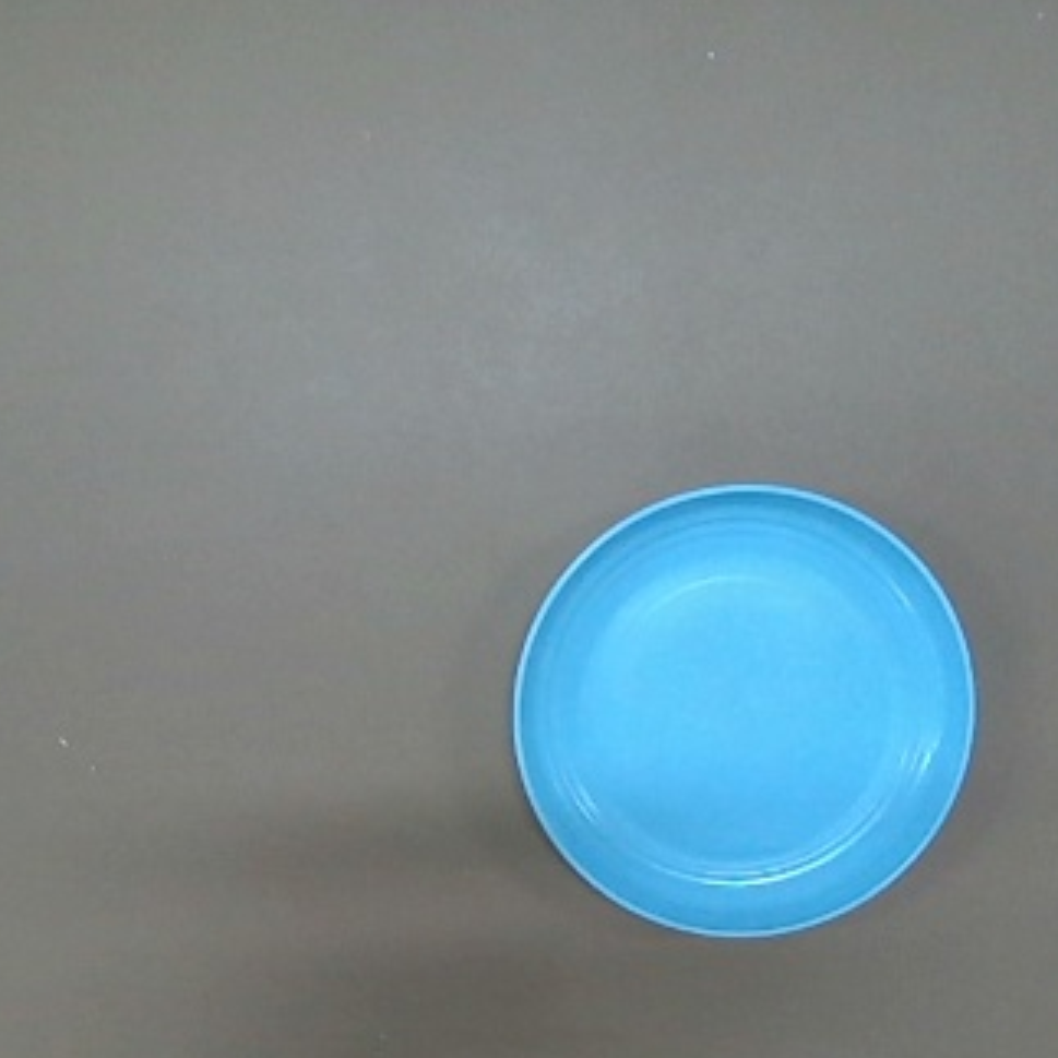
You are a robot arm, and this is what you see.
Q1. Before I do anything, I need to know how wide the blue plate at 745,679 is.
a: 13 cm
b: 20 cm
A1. b

